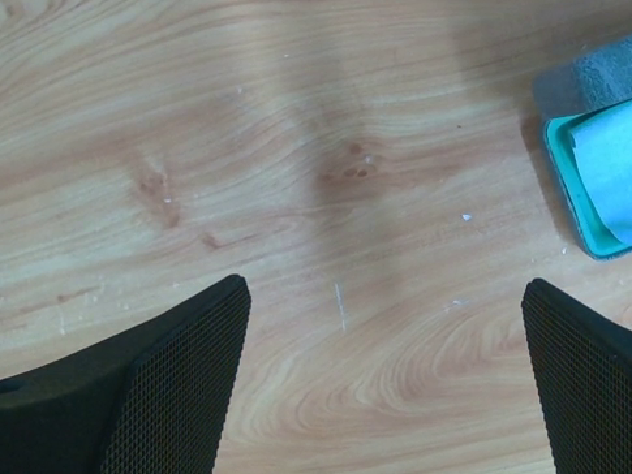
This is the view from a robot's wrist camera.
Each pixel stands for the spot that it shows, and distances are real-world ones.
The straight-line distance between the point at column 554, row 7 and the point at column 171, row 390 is 21.6 centimeters.
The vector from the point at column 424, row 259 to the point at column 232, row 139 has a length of 10.1 centimeters.
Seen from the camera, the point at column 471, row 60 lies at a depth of 23.4 centimeters.
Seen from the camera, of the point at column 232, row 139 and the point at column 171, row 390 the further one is the point at column 232, row 139.
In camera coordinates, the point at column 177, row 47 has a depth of 24.9 centimeters.
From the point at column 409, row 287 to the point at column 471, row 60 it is 10.5 centimeters.
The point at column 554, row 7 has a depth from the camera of 22.6 centimeters.
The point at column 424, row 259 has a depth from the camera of 25.4 centimeters.
